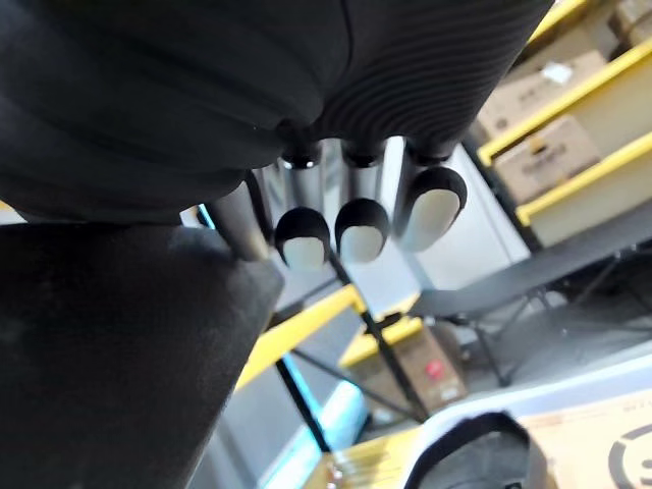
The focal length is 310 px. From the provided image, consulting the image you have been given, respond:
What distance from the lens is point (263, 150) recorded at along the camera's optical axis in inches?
2.92

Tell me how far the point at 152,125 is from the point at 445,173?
7.9 cm

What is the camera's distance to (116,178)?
6.2 centimetres

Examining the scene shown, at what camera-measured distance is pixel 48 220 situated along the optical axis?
86 millimetres

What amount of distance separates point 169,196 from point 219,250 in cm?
4.3

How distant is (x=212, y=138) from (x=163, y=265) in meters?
0.06

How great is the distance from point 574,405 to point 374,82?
515 millimetres

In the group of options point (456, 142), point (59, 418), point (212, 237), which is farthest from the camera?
point (212, 237)

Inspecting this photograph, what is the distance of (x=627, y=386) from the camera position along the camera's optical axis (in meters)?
0.37

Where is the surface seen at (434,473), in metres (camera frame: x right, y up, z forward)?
(0.135, -0.256, 0.366)

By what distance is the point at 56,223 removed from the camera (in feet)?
0.28

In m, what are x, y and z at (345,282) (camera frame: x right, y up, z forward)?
(0.095, -0.097, 1.139)

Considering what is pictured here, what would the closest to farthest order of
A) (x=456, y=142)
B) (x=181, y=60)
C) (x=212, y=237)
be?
(x=181, y=60) < (x=456, y=142) < (x=212, y=237)

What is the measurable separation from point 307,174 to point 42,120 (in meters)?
0.07

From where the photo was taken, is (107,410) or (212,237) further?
(212,237)

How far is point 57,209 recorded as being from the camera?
76 mm

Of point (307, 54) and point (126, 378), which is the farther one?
point (126, 378)

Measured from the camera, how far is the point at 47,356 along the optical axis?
0.237 ft

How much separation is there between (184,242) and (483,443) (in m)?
0.43

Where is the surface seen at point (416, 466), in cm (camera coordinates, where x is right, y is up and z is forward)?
(11.6, -25.4, 37.6)

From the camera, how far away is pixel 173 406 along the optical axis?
0.274 feet

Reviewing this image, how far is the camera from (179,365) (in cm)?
8.7

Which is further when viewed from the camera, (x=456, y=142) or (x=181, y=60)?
(x=456, y=142)
